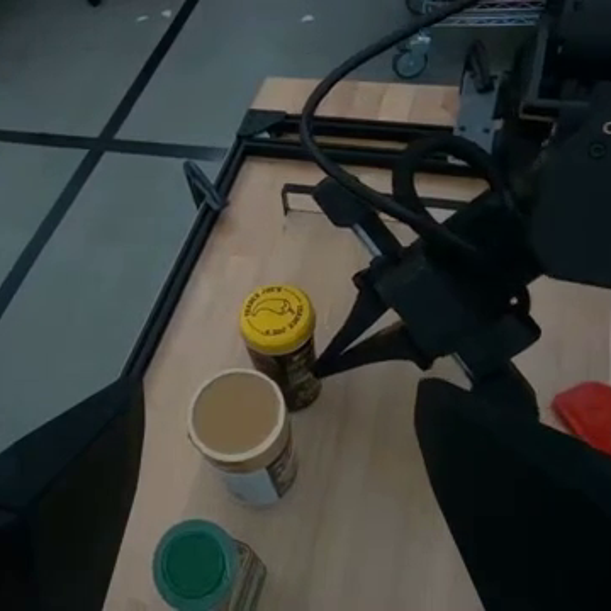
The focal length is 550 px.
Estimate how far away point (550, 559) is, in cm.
6.9
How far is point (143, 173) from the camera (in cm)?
206.2
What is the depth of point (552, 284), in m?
0.62
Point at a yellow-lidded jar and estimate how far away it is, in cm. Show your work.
Location: (275, 313)
Opposite edges: (248, 350), (313, 345)
Apparent span = sqrt((313 - 248)^2 + (350 - 345)^2) = 65 px
Physical span ≈ 4.2 cm
Distance from the camera = focal length * physical span / apparent span = 550 * 4.2 / 65 = 35.5 cm
